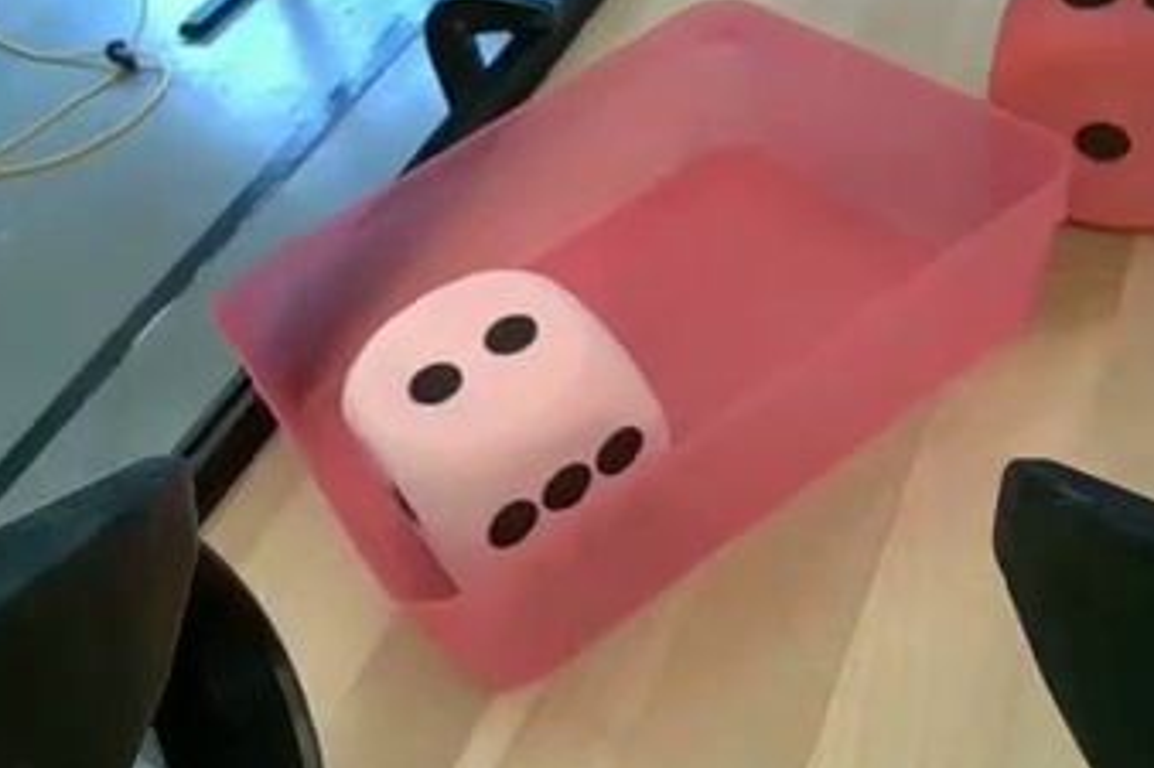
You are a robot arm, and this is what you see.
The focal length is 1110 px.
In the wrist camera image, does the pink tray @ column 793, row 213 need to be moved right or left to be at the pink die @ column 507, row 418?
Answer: left
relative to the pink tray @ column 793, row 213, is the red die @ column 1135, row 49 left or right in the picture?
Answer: right
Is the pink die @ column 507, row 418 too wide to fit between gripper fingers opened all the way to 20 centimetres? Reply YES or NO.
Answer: NO
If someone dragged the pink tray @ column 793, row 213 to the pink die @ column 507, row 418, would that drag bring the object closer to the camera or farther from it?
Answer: closer
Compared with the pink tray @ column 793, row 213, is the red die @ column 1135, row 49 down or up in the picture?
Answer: up
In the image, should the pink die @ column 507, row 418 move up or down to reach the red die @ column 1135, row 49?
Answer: up
